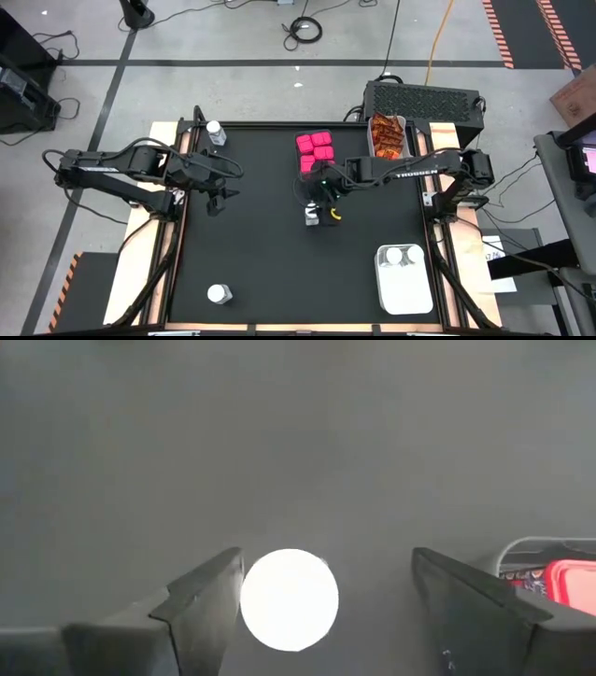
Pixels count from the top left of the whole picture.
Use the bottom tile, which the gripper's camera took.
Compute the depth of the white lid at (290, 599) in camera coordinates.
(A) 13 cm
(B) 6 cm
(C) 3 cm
(A)
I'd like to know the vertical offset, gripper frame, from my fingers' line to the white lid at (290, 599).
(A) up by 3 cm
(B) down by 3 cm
(B)
